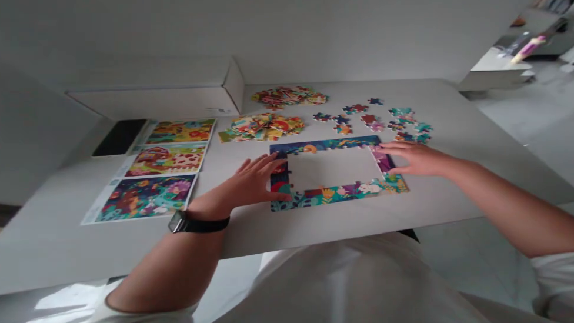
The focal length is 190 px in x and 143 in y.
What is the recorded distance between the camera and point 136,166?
55.6cm

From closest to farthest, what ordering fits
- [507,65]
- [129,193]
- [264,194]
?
[264,194], [129,193], [507,65]

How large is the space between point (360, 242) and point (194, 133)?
0.585 metres

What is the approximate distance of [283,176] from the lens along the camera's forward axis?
0.465 m

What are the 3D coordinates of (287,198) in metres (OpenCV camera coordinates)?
(0.006, 0.107, 0.421)

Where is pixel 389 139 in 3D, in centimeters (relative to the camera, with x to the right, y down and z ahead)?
(30.0, -8.7, 49.1)

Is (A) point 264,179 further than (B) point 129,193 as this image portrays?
No

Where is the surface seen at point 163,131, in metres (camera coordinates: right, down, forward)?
(-0.338, -0.114, 0.616)

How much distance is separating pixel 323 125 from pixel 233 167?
0.297 meters

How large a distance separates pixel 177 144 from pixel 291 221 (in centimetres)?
41.1

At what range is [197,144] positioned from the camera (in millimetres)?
565

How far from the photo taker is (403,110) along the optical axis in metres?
0.561

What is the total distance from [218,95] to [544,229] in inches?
39.34

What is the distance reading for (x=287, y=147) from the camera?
1.703ft

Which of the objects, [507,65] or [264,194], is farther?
[507,65]

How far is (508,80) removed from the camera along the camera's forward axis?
141.7 cm

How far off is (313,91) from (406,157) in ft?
1.575

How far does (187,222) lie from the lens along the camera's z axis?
335 millimetres

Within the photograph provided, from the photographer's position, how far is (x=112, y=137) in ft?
2.200

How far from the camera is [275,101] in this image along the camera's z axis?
2.105 feet

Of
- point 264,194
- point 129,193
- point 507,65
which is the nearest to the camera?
point 264,194

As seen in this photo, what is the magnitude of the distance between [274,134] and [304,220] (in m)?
0.318
